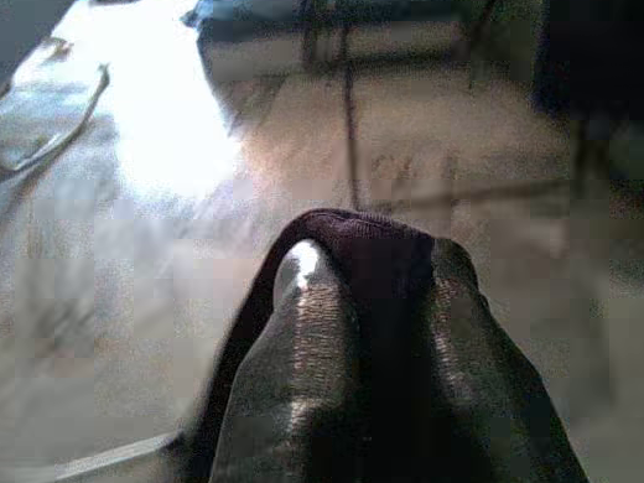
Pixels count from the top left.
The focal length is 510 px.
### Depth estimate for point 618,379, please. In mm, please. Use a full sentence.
Looking through the camera, point 618,379 is about 826 millimeters away.

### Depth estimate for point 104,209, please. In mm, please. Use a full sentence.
Looking through the camera, point 104,209 is about 1159 millimeters away.

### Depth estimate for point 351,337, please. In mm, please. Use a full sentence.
Looking through the camera, point 351,337 is about 66 millimeters away.

